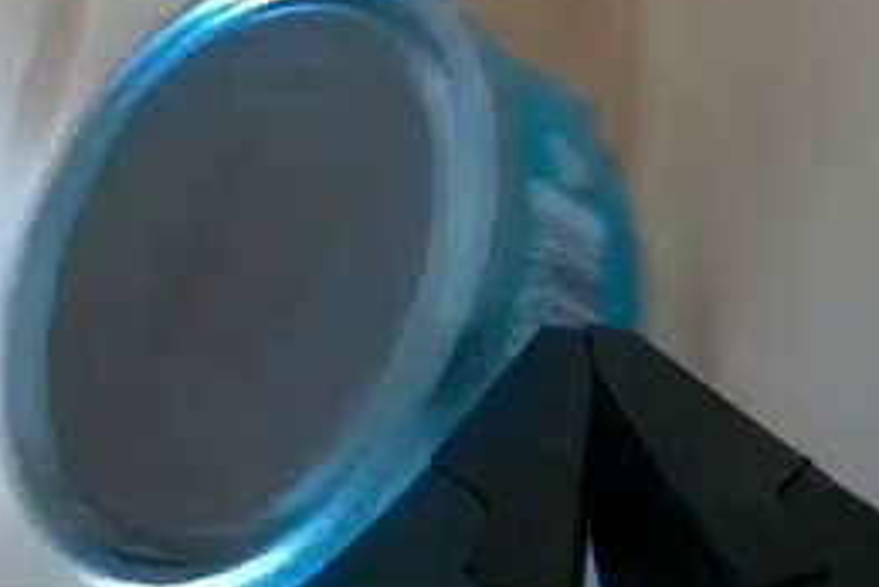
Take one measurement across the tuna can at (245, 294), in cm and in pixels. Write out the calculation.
Actual span ≈ 8.2 cm
Opposite edges: (17, 477), (529, 69)
Span in the image = √((529 - 17)² + (477 - 69)²) = 655 px
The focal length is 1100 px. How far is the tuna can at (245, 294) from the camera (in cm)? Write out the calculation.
Depth = focal length · actual span / span in the image = 1100 · 8.2 / 655 = 13.8 cm
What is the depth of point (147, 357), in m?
0.136
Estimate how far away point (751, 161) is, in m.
0.138
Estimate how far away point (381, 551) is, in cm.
6.3
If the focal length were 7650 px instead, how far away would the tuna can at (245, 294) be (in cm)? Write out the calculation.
Depth = focal length · actual span / span in the image = 7650 · 8.2 / 655 = 95.8 cm
